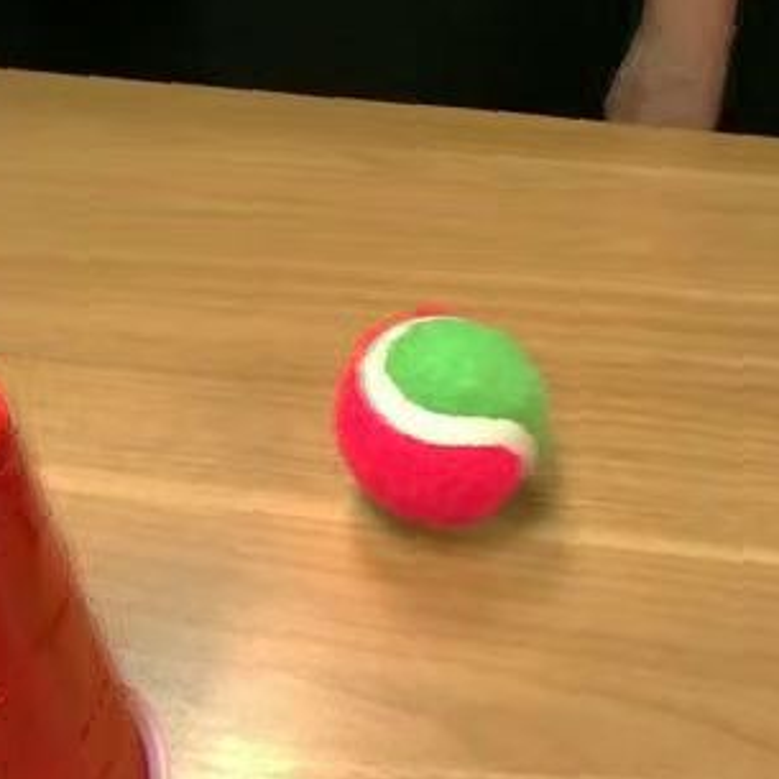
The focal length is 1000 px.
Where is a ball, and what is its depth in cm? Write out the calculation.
Pixel: (443, 399)
Endpoints: (335, 420), (545, 420)
Span in the image = 545 − 335 = 210 px
Physical span ≈ 6.1 cm
Distance = focal length × physical span ÷ span in the image = 1000 × 6.1 ÷ 210 = 29.0 cm
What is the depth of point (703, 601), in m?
0.294
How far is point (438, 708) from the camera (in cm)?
25.8
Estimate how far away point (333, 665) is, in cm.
26.8
